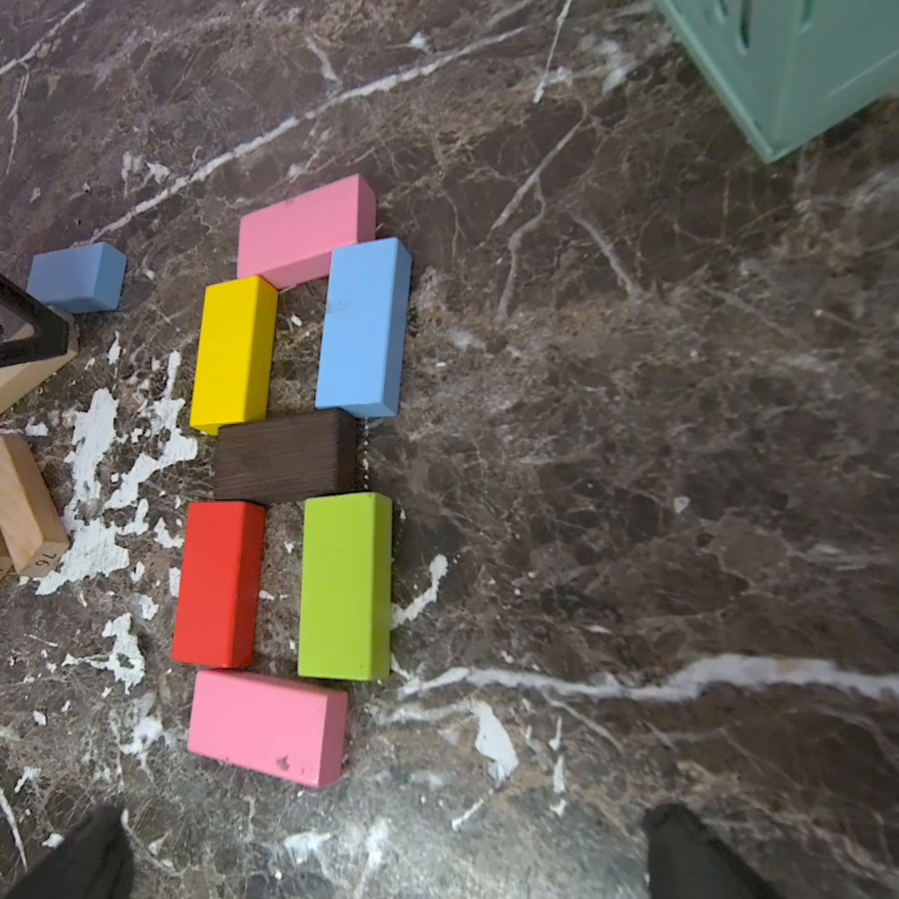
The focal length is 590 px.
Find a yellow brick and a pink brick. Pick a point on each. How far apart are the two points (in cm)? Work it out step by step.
Yellow brick: pixel (235, 343), depth: about 25.0 cm
Pink brick: pixel (294, 233), depth: about 24.5 cm
Gap across the image: about 4.8 cm
Depth gap = 25.0 - 24.5 = 0.5 cm
Straight-line distance = sqrt(gap across the image^2 + depth gap^2) = sqrt(4.8^2 + 0.5^2) = 4.8 cm
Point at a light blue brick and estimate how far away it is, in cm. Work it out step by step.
Location: (364, 329)
Edge pixels: (355, 415), (372, 242)
Size in pixels = sqrt((372 - 355)^2 + (415 - 242)^2) = 174 px
True size: about 6.3 cm
Depth = focal length * true size / size in pixels = 590 * 6.3 / 174 = 21.4 cm
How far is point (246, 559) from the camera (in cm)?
23.6
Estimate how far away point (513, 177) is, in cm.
21.9
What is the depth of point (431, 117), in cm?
24.1
